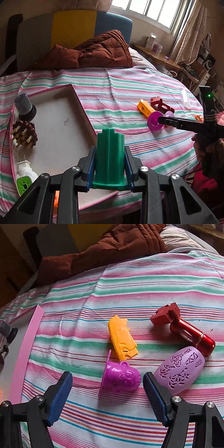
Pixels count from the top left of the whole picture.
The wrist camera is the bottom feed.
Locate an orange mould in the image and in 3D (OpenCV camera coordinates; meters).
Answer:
[122,338], at (0.014, 0.003, 0.166)

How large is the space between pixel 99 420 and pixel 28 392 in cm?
14.8

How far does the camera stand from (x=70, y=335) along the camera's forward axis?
0.743ft

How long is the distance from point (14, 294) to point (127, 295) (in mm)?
1411

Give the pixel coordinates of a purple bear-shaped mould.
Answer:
(120,378)

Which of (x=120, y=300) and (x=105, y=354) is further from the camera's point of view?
(x=120, y=300)

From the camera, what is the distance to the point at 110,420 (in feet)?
0.42

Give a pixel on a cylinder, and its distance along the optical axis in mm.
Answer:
(185, 329), 146 mm

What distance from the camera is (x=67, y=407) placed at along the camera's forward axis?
0.15 metres

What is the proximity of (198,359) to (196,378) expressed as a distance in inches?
0.86

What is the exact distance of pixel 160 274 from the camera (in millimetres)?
256

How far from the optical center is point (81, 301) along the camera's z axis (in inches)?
11.01

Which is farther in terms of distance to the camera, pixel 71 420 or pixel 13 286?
pixel 13 286

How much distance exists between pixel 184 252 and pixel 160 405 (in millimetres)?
452

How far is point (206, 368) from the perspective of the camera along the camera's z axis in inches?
4.97

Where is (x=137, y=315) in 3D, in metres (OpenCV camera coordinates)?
(0.043, -0.035, 0.212)

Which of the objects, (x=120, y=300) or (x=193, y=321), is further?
(x=120, y=300)

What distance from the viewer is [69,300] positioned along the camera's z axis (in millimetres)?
305

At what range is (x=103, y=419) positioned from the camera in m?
0.13

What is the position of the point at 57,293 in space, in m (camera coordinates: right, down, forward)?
(-0.166, -0.131, 0.346)
